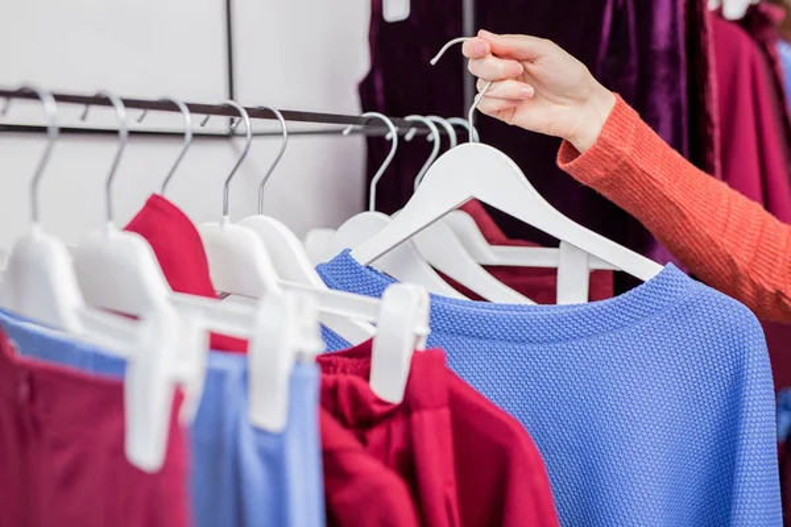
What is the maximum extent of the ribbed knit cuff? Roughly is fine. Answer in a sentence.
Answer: Judging from the image, the ribbed knit cuff is about 8 centimetres long.
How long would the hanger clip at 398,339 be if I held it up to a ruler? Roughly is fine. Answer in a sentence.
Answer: Based on the photo, the length of the hanger clip at 398,339 is estimated at 9 centimetres.
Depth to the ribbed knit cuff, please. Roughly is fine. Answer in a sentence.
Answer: The camera's distance to the ribbed knit cuff comes out to 108 centimetres.
